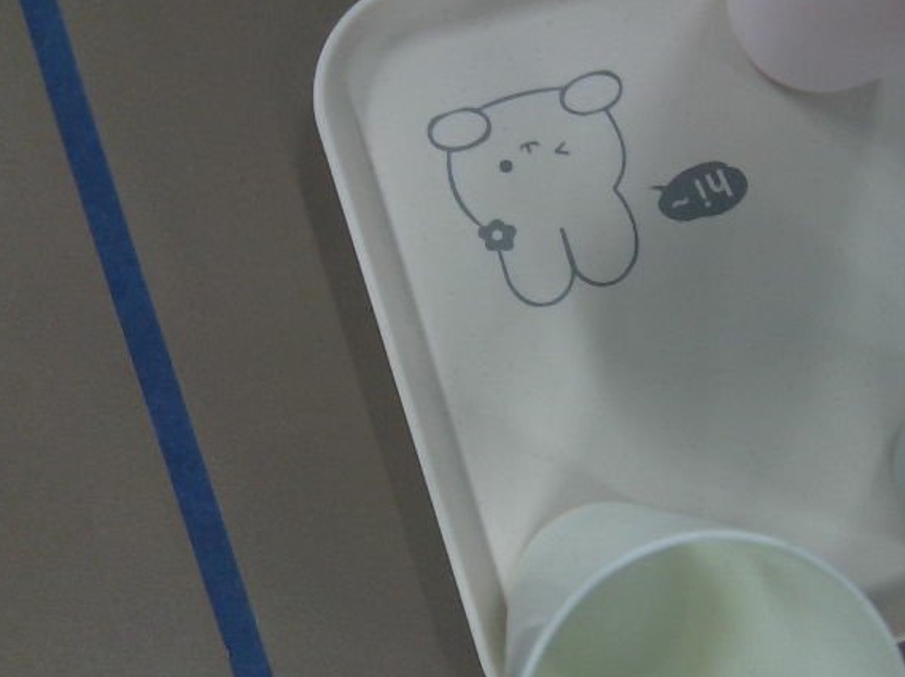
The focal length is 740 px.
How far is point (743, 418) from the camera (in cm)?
22.2
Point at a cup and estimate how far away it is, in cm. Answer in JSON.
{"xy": [644, 606], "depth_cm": 21.5}
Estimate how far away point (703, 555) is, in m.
0.208
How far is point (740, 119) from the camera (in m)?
0.225
